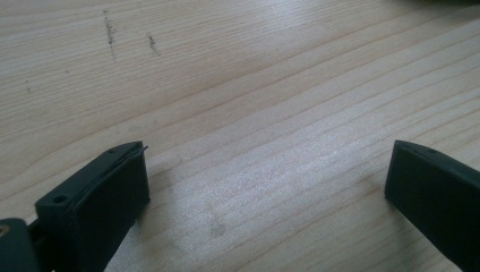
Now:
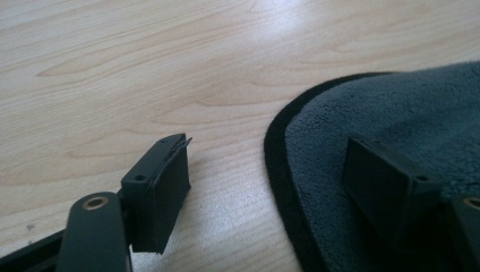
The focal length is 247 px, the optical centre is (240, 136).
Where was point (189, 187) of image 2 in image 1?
on the gripper
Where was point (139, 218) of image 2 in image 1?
on the gripper
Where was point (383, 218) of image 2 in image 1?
on the gripper
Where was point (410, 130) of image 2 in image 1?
out of view
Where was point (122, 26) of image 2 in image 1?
out of view
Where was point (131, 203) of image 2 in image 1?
on the gripper
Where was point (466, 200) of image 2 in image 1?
on the gripper
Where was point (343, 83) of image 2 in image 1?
out of view
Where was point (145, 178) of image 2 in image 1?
on the gripper
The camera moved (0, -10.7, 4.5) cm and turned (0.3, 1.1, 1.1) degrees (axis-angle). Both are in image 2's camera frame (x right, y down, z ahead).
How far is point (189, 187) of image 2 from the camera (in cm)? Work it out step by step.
Match in image 1: it moves with the camera, so can't triangulate
Depth ≈ 10.6 cm
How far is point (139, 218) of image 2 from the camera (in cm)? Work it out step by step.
Match in image 1: it moves with the camera, so can't triangulate
Depth ≈ 6.4 cm
